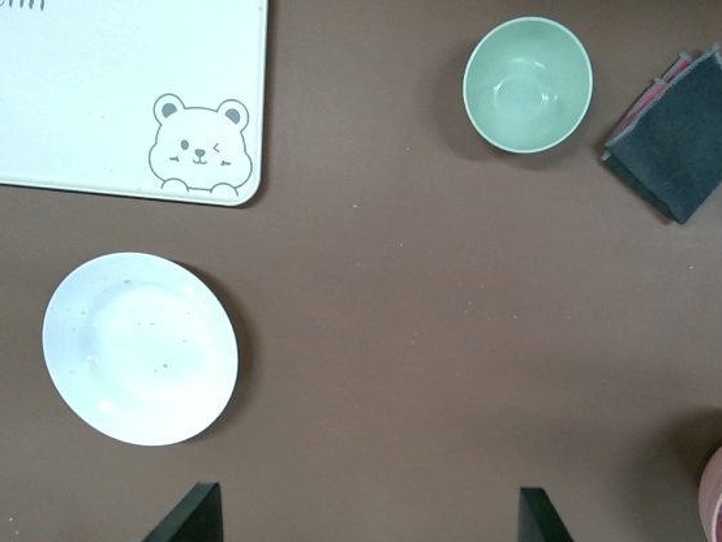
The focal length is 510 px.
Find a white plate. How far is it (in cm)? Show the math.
Location: (138, 342)
Edges: (67, 276), (213, 421)
Apparent size = √((213 − 67)² + (421 − 276)²) = 206 px
Real size ≈ 22.6 cm
Distance from the camera = focal length × real size / apparent size = 510 × 22.6 / 206 = 56.0 cm
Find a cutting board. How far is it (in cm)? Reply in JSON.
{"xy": [136, 97], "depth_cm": 54.0}
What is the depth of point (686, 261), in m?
0.544
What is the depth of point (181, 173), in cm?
55.4
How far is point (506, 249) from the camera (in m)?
0.553
